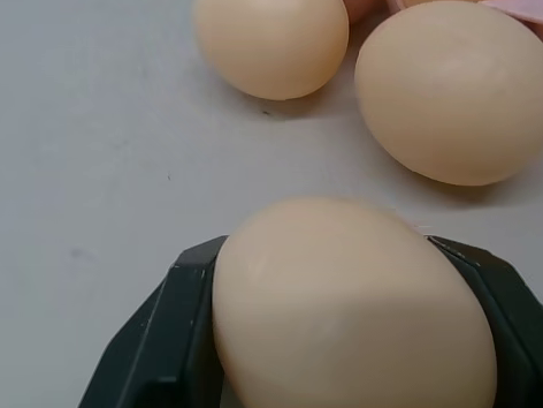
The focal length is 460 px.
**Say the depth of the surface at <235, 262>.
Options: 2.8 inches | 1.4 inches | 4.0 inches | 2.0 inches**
2.8 inches

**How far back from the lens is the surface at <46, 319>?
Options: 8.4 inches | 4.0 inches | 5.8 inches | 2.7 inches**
4.0 inches

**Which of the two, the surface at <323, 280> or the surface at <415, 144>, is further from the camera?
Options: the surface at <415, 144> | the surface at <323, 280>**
the surface at <415, 144>

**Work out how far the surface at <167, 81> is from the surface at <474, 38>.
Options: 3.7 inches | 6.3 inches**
3.7 inches

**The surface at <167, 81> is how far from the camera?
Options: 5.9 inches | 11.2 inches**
5.9 inches

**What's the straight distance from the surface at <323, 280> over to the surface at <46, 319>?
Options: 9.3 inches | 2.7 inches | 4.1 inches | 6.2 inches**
2.7 inches

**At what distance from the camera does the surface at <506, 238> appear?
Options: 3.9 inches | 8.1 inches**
3.9 inches

